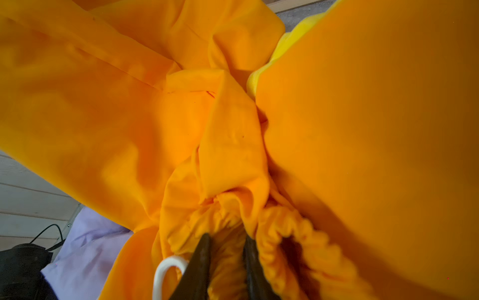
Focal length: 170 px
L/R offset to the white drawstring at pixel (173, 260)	2.8 cm to the left.
